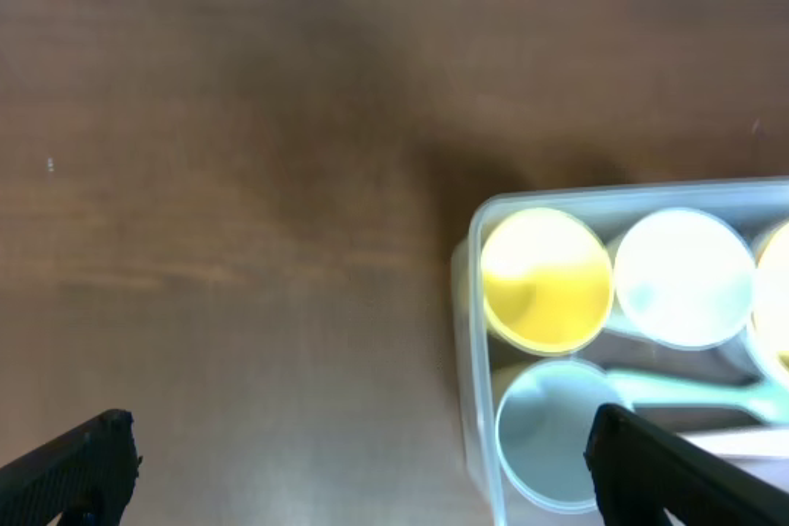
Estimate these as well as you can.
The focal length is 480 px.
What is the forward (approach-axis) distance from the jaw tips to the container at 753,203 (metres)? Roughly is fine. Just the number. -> 0.19
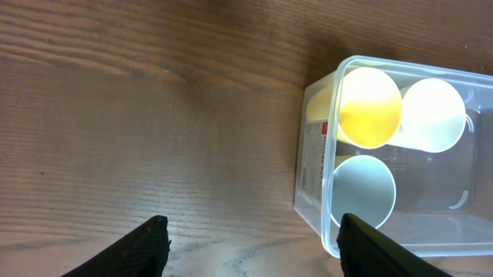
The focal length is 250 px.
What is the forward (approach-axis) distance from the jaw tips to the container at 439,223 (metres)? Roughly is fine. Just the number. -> 0.20
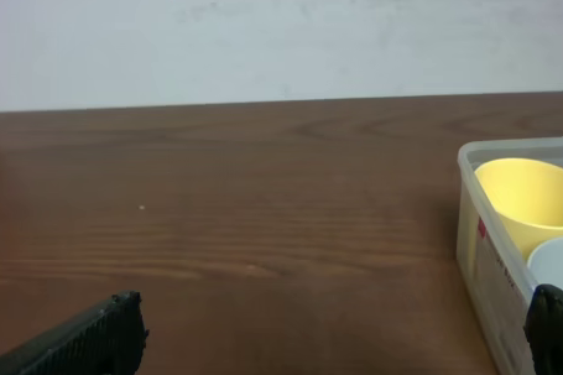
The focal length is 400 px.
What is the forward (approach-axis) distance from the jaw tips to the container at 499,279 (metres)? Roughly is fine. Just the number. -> 0.10
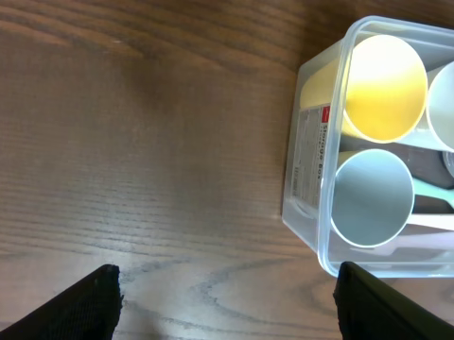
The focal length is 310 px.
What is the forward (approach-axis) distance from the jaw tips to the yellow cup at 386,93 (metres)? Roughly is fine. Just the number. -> 0.19
